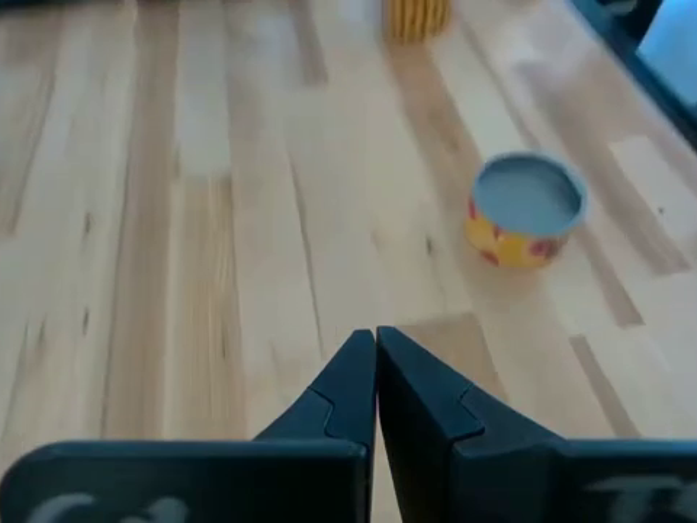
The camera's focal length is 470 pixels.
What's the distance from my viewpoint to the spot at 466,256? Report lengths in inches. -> 11.4 in
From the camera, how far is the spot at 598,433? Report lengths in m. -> 0.231 m
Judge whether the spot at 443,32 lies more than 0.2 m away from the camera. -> Yep
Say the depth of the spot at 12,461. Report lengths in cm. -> 23.2 cm
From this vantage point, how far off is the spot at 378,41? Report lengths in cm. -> 42.0 cm
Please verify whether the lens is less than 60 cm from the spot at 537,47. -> Yep
